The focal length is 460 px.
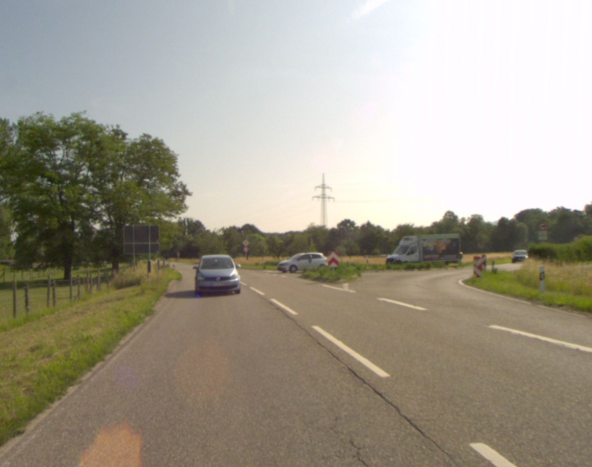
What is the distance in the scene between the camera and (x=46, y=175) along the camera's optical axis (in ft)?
135

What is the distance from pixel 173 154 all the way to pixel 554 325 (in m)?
48.9

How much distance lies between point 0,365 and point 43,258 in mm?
49555

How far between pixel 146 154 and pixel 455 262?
33.2 metres

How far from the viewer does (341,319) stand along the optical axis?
11.1 m

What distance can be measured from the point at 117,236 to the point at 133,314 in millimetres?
39283

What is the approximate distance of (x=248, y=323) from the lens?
35.1 ft

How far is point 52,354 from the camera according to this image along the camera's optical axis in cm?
699

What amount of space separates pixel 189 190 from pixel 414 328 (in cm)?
5241

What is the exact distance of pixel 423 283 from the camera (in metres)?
23.8

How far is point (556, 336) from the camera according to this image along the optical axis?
9.15 m

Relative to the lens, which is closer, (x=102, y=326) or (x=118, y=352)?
(x=118, y=352)

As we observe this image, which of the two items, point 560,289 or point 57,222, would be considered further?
point 57,222

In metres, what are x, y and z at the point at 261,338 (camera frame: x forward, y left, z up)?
(8.77, 0.74, -2.03)

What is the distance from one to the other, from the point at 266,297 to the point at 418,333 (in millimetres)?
8485

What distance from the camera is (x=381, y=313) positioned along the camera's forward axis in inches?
479

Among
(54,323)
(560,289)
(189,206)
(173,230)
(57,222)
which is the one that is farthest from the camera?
(189,206)

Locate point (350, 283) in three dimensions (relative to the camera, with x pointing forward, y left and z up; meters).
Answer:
(22.80, -2.39, -2.45)

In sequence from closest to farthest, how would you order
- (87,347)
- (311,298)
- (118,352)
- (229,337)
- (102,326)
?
(87,347)
(118,352)
(229,337)
(102,326)
(311,298)

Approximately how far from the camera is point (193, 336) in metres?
9.34

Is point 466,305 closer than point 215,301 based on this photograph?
Yes

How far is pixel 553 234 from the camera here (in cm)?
3706

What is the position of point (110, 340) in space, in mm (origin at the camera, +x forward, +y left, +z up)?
(8101, 3492, -1986)
